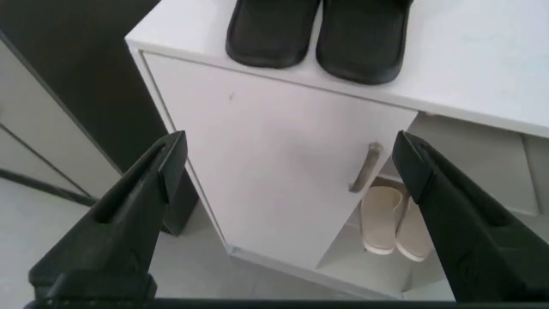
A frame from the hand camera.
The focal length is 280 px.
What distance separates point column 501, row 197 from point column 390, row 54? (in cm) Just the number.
39.5
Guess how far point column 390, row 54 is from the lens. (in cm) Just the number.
24.7
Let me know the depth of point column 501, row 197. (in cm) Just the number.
47.0
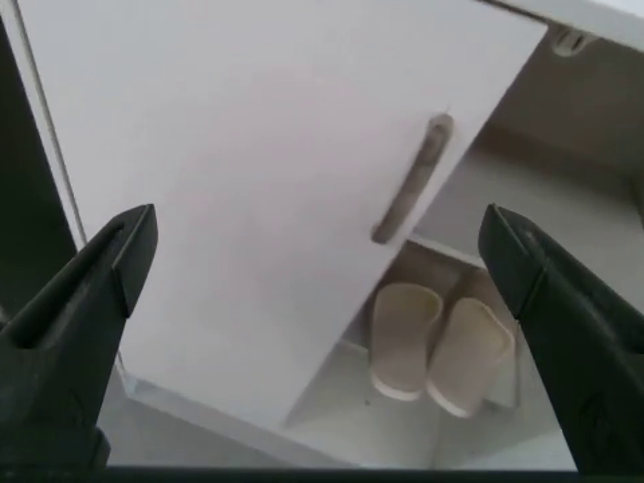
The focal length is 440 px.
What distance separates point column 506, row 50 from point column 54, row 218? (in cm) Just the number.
72.4
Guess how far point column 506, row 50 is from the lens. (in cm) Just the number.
22.1
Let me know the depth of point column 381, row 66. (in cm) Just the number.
24.0
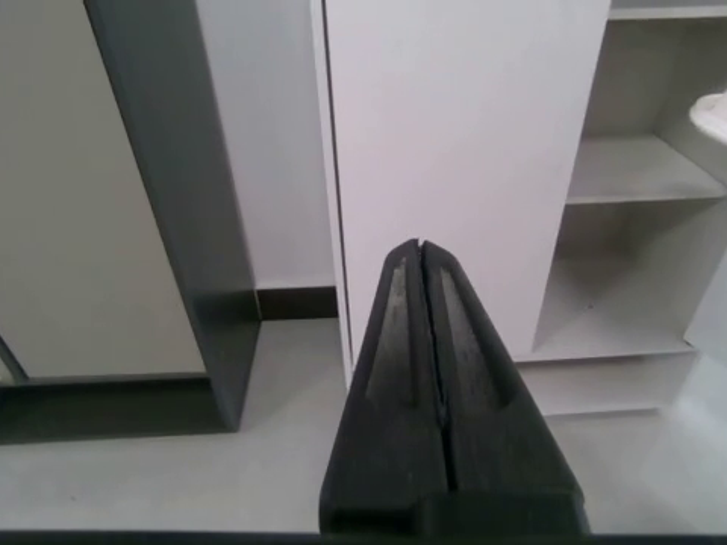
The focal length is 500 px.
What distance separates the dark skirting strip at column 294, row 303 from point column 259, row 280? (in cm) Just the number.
8.3
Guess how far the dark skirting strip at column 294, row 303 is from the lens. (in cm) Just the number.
98.7
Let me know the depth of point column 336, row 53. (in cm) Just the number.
46.0
